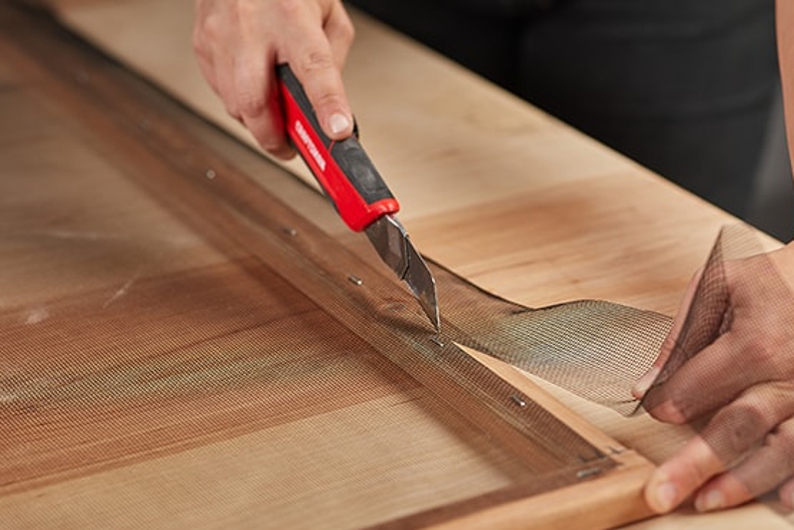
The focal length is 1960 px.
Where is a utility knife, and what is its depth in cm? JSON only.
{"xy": [355, 191], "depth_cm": 104.6}
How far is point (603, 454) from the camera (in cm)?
92.3
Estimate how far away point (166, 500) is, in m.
0.900
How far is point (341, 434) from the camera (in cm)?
94.4
